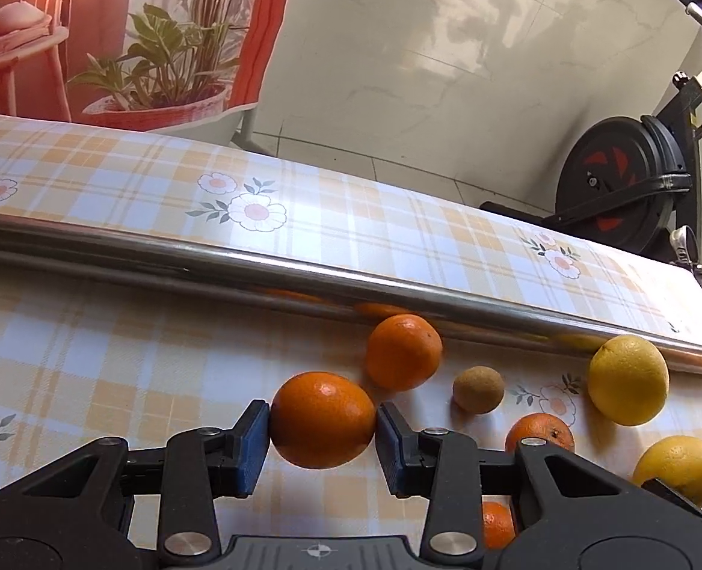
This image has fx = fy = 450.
viewer distance to the spot at pixel x=556, y=457 (meters) = 0.09
distance from camera to the spot at pixel x=290, y=62 (meters) = 1.14
the spot at pixel x=328, y=135 depth value (meters) = 1.33
the spot at pixel x=158, y=286 distance from lens (meters) = 0.21
range to the spot at pixel x=450, y=205 (meters) = 0.39
camera range to the spot at pixel x=366, y=80 (meters) = 1.21
lens-to-spot at pixel x=73, y=388 distance (meters) = 0.17
